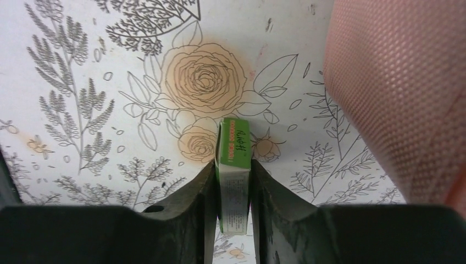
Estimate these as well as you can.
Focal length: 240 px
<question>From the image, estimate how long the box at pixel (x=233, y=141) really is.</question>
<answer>Approximately 6.8 centimeters.</answer>
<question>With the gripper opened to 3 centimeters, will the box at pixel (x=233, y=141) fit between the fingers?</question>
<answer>Yes.</answer>
